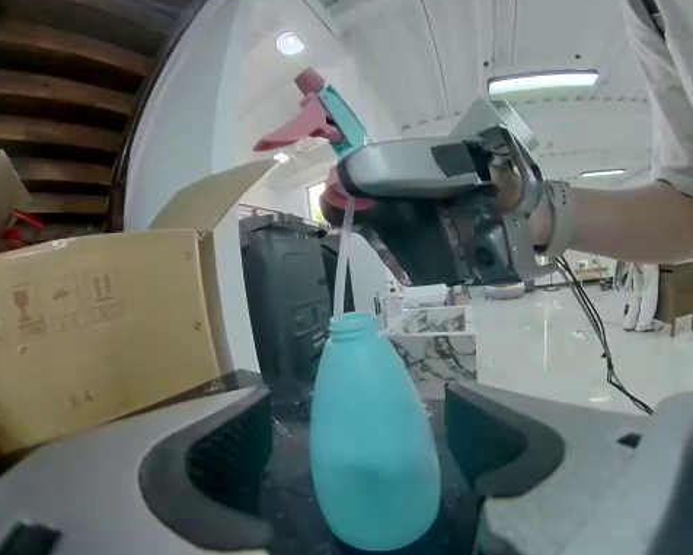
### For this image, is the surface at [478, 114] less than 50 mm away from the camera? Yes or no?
No.

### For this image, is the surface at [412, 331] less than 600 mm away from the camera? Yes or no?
No.

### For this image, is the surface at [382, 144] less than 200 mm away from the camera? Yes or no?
Yes.

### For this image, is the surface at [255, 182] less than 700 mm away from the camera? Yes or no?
Yes.

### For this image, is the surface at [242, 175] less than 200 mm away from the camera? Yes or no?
No.

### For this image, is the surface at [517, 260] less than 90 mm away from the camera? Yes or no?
No.

